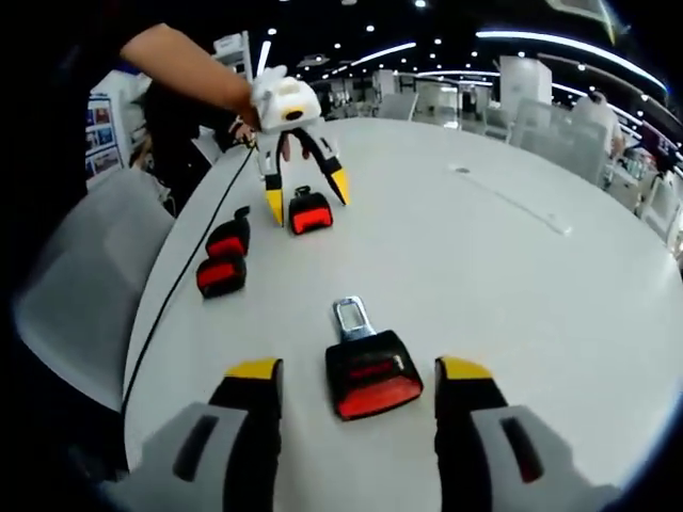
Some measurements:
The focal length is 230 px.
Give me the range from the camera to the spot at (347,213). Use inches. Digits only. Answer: 11.6
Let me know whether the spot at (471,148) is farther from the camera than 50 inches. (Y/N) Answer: N
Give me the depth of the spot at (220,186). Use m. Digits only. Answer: 0.508
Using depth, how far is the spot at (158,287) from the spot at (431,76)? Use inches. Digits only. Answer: 258.0
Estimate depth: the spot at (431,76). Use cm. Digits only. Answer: 403.7
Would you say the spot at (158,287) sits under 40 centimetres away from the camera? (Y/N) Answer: Y
